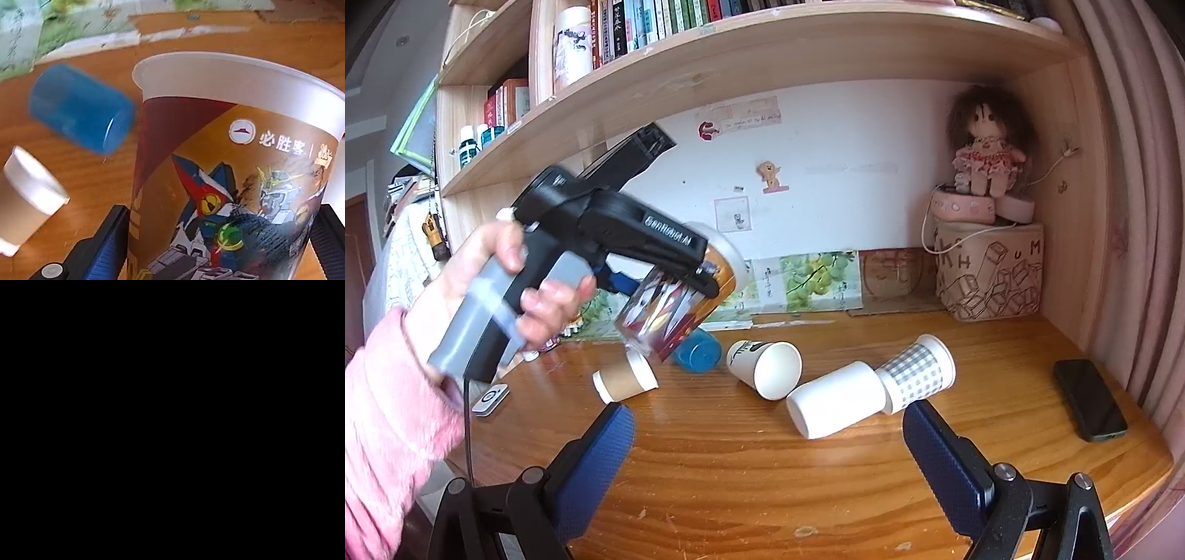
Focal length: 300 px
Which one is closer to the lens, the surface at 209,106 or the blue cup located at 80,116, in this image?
the surface at 209,106
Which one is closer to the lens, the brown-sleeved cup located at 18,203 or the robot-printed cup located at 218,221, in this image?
the robot-printed cup
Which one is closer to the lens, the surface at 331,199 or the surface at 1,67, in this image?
the surface at 331,199
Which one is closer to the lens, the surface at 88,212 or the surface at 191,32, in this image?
the surface at 88,212
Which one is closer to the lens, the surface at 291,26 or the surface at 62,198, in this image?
the surface at 62,198
